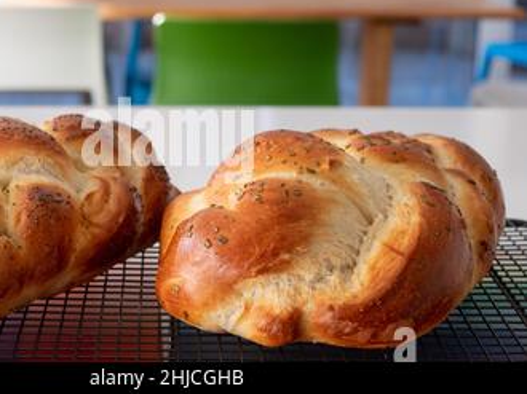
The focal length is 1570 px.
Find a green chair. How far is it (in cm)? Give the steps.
Pixel: (246, 63)
Edges: (157, 61), (336, 63)
Size in pixels = √((336 - 157)² + (63 - 61)²) = 179 px
True size ≈ 45.0 cm
Distance from the camera = focal length · true size / size in pixels = 1570 · 45.0 / 179 = 394.7 cm
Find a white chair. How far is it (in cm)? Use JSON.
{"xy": [15, 51], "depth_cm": 365.9}
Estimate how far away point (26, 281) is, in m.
1.720
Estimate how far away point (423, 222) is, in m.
1.689
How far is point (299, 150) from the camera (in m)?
1.744
